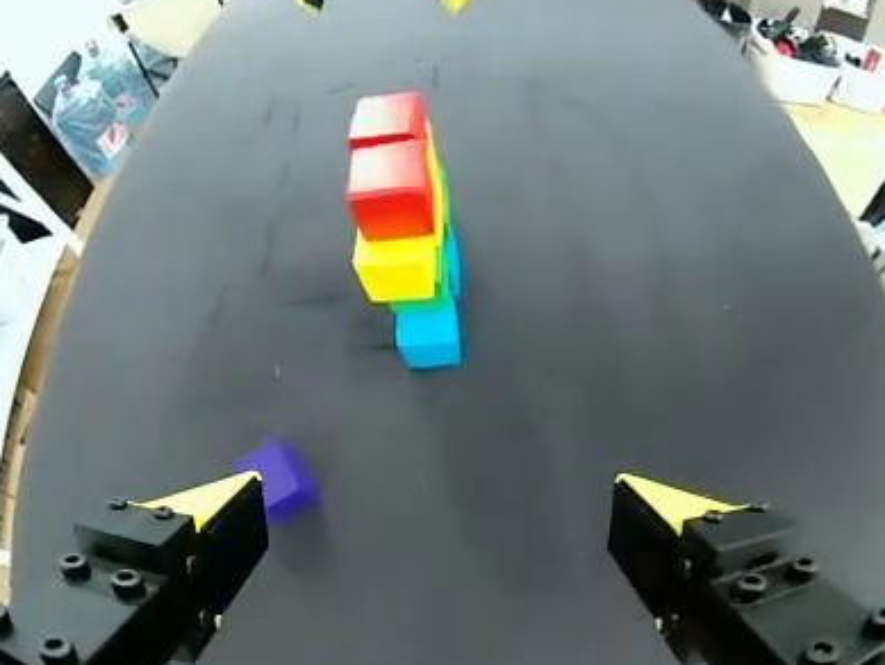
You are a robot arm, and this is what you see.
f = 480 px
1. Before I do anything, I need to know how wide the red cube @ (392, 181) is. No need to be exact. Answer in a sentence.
That'd be about 34 mm.
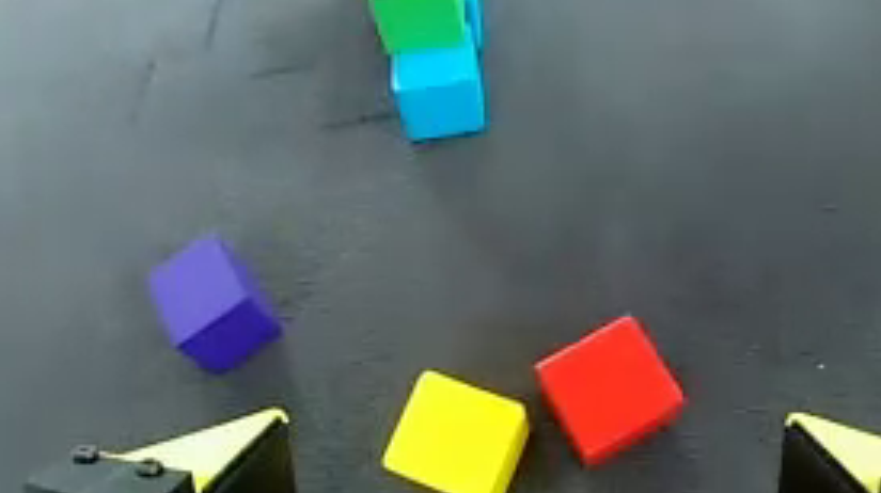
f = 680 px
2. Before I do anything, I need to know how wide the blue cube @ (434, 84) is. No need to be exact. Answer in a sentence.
That'd be about 32 mm.
